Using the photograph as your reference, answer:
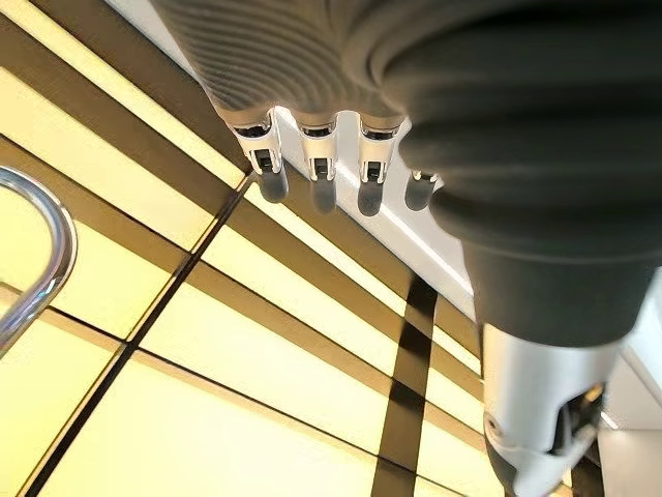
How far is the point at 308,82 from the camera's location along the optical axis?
0.273 ft

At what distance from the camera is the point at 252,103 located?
3.86 inches

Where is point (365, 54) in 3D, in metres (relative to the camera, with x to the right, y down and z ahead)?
(0.006, -0.040, 0.062)

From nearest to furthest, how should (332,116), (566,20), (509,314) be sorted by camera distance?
(566,20) → (509,314) → (332,116)

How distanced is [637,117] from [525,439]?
76 millimetres

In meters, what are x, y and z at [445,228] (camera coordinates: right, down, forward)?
(0.025, -0.008, 0.073)

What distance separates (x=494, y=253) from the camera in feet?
0.21

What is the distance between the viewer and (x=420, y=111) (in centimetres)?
6.2

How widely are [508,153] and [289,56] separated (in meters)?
0.06

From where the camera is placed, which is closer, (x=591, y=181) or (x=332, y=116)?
(x=591, y=181)

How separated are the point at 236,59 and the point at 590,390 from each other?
113 mm

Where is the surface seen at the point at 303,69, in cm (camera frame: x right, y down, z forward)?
(-0.8, -4.7, 7.9)

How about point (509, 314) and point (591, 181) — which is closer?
point (591, 181)

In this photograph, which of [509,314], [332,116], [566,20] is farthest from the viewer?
[332,116]

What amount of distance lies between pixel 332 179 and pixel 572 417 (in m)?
0.15

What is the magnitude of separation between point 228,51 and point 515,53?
0.211 feet

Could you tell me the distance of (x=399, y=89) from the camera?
0.205 ft

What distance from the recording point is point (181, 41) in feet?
0.26

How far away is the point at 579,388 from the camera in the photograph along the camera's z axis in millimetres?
72

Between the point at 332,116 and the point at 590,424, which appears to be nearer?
the point at 590,424

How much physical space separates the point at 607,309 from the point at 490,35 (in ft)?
0.17

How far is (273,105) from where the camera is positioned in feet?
0.33

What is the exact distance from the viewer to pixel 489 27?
0.05m
